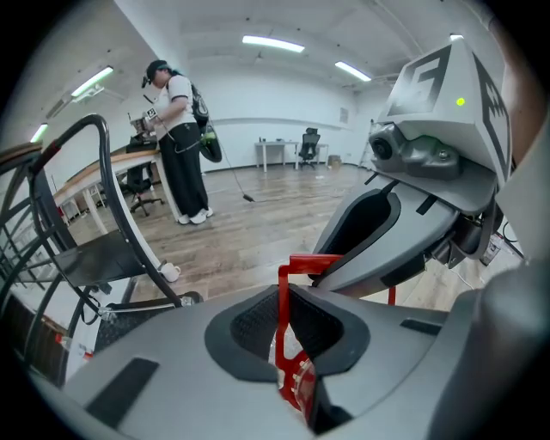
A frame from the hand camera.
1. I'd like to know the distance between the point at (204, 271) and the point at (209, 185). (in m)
2.146 m
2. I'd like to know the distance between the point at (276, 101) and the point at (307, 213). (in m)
3.739 m
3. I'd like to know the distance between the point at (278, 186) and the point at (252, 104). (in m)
2.781 m
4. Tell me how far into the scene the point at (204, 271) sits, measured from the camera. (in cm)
72.6 cm
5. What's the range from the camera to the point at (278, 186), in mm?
2188 mm
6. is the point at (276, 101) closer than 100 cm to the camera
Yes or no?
no
